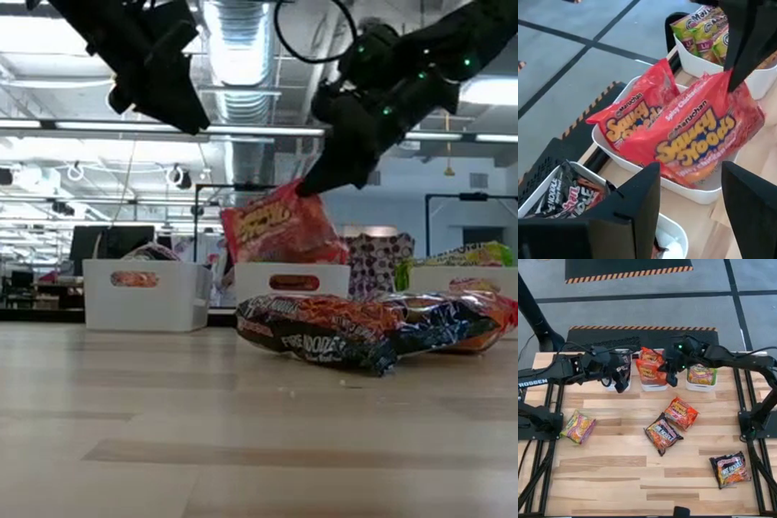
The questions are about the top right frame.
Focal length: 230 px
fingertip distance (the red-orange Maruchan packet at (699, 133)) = 5.1 inches
